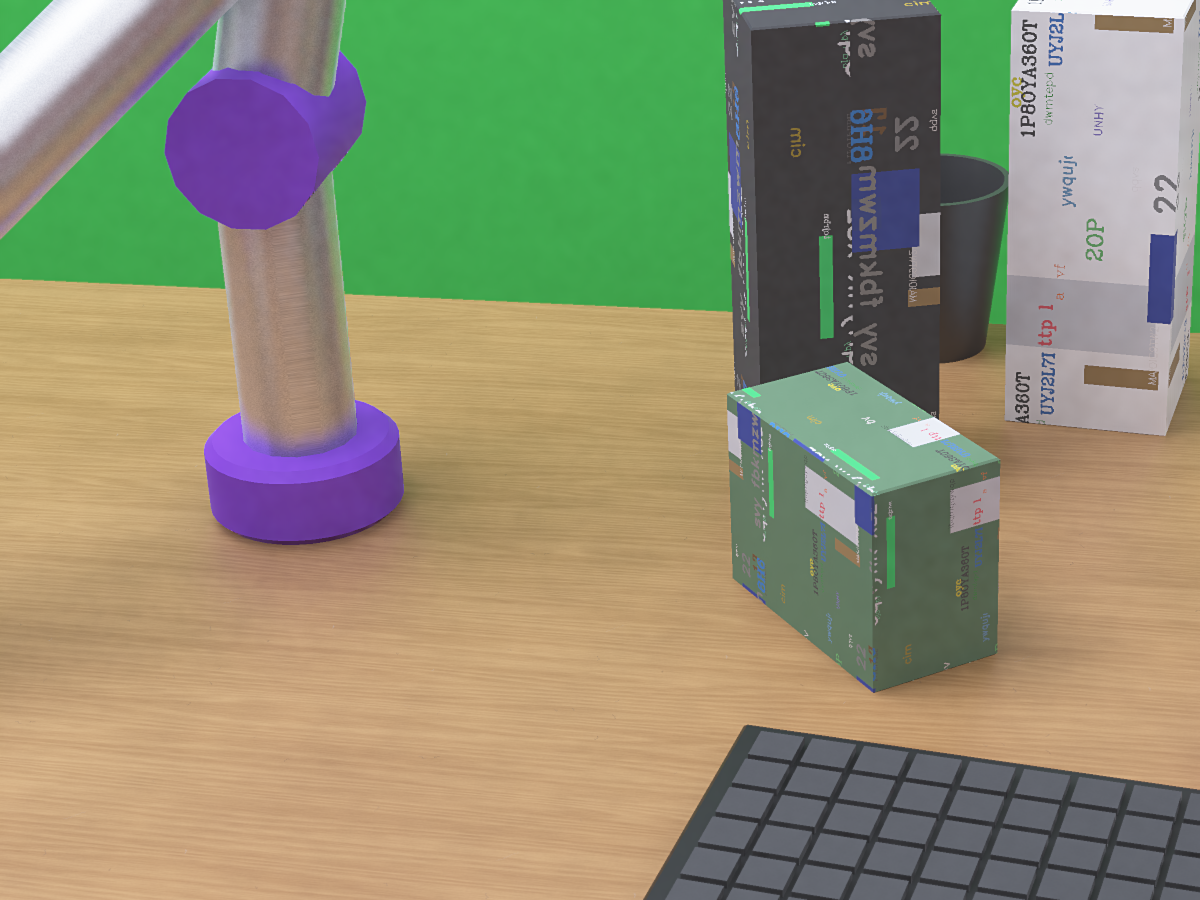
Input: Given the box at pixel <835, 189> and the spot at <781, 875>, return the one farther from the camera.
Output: box at pixel <835, 189>
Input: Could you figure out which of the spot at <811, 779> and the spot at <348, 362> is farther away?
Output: spot at <348, 362>
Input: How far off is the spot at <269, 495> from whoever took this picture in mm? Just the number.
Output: 1129
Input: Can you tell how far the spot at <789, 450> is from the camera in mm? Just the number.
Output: 1021
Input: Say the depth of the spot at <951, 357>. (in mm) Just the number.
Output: 1279
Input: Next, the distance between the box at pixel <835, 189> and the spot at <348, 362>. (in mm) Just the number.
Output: 222
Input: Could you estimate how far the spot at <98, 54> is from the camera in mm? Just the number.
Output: 1006
